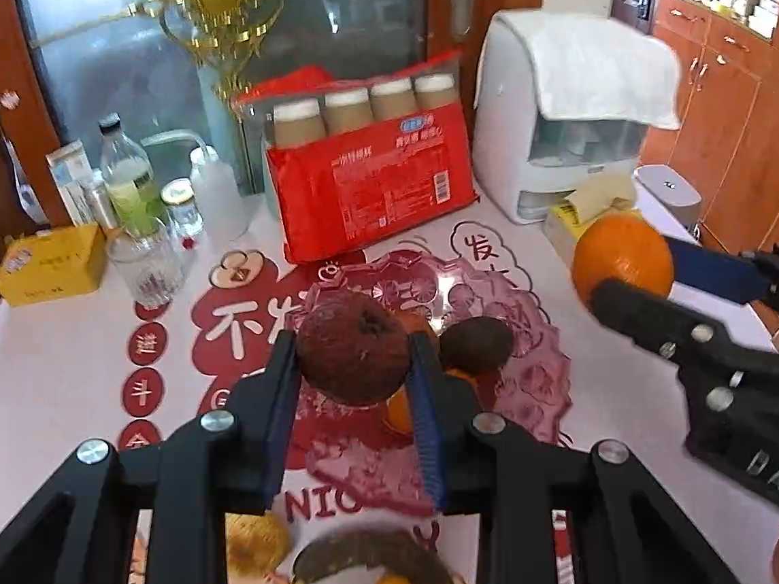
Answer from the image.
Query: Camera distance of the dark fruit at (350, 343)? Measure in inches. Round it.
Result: ~4 inches
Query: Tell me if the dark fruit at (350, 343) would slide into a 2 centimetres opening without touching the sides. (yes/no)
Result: no
